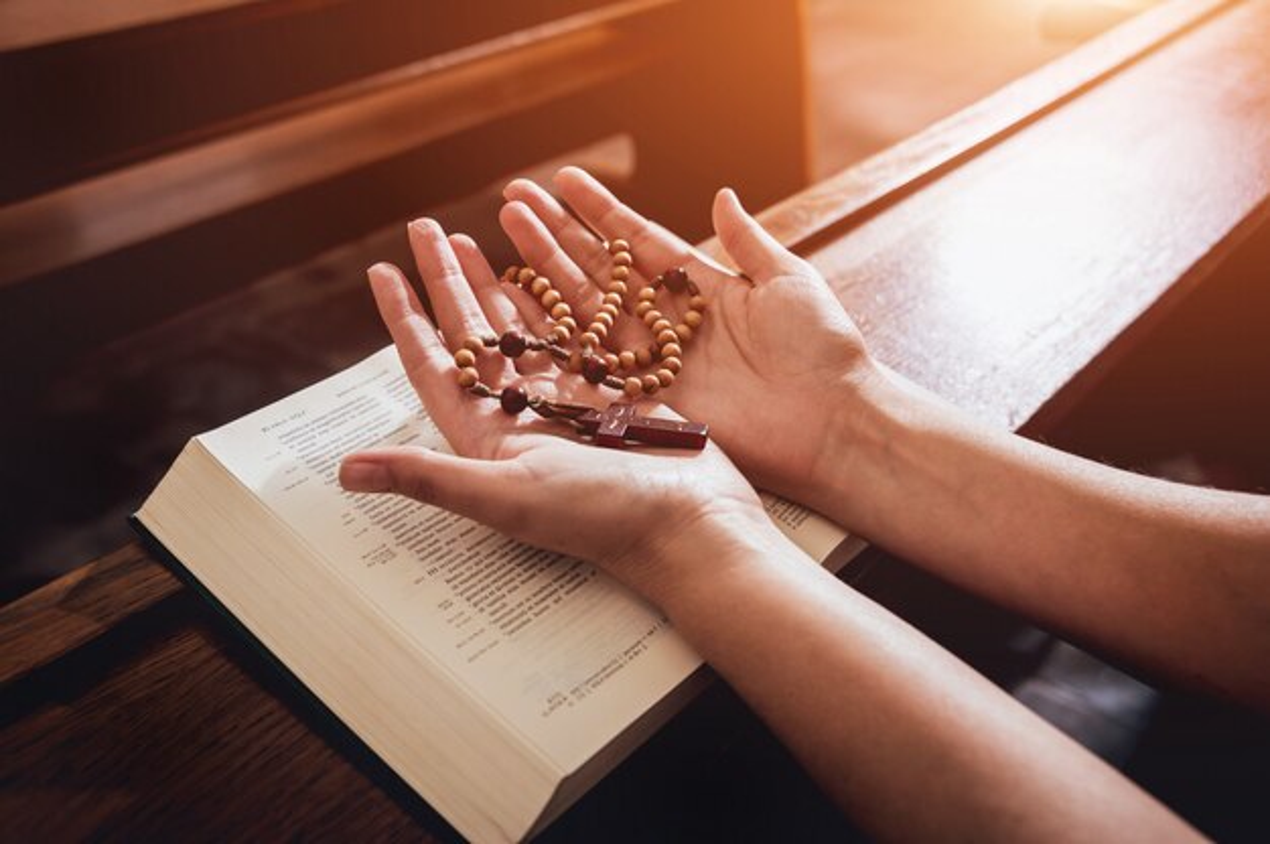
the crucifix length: 4.5 cm
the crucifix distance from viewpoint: 41.7 cm
